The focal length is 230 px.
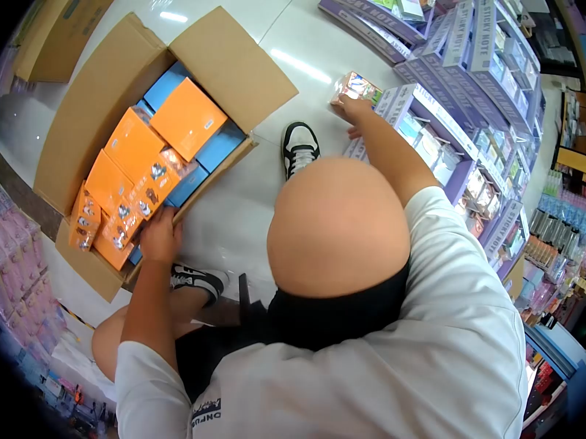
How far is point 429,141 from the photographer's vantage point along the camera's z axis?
1.752 ft

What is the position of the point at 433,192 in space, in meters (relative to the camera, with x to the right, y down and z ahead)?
(0.189, -0.035, 0.260)

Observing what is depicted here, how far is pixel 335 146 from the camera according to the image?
0.682m

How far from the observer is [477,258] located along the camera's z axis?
0.173 m

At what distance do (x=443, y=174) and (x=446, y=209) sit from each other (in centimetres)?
44.2

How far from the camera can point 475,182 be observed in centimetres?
55.2

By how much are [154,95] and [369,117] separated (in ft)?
1.530

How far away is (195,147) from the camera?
1.261 ft

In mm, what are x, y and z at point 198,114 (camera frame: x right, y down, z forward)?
(-177, -189, 355)

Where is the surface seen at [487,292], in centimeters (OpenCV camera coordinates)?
(17.8, 7.3, 14.3)

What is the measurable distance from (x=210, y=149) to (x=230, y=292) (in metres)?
0.544

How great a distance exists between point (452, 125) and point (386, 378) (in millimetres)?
621

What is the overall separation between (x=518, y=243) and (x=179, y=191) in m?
1.279

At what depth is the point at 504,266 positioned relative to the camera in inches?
28.21

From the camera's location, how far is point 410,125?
51.7 centimetres

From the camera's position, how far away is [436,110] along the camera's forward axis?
440 millimetres

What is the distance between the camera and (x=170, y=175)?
333mm

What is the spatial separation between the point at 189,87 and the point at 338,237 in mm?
373
